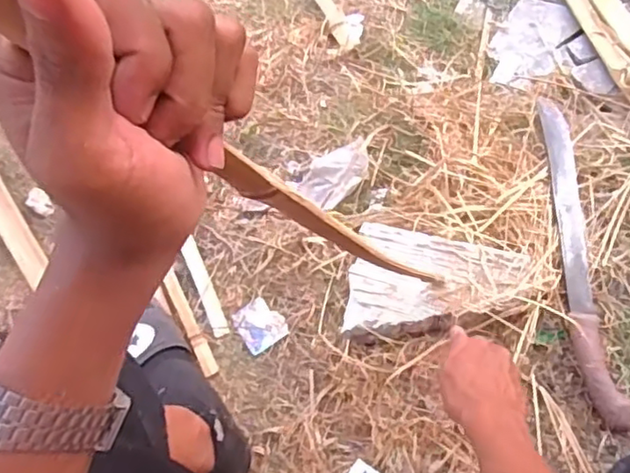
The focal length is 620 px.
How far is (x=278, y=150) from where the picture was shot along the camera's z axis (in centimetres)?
88.1

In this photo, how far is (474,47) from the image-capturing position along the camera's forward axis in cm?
86.9

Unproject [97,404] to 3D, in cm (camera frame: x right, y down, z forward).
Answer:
(-7.7, 6.2, 25.6)

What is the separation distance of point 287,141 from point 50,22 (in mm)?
728

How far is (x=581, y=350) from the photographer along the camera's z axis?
0.64 m

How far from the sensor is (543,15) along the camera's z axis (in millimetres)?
855

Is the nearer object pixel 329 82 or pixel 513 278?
pixel 513 278

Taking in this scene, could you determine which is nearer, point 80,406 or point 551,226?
point 80,406

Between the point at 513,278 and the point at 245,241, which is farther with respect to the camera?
the point at 245,241

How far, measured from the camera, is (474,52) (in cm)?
86.9

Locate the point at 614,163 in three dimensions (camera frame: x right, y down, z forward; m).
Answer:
(0.389, -0.094, 0.741)

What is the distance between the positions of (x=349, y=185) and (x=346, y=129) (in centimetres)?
9.1

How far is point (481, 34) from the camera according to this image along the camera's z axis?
0.88 meters

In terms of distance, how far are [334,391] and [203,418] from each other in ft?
0.52

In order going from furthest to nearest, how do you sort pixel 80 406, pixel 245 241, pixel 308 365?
pixel 245 241, pixel 308 365, pixel 80 406

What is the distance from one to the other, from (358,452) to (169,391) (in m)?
0.21

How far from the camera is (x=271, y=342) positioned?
30.42 inches

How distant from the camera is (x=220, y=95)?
0.758 ft

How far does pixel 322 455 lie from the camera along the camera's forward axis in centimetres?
70.2

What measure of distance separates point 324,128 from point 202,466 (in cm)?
45.3

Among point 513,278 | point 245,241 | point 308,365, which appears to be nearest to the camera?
point 513,278

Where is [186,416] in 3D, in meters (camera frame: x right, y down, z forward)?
(-0.112, 0.166, 0.624)

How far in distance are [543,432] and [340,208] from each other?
36.1 cm
